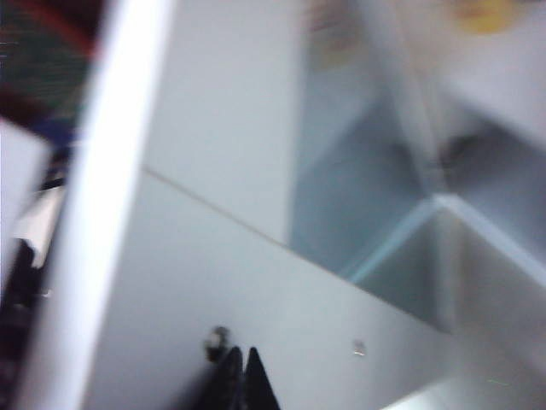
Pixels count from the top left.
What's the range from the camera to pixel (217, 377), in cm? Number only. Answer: 8.2
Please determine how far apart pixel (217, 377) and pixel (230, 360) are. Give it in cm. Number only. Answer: 0.6
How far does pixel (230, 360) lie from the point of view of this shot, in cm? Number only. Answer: 8.7
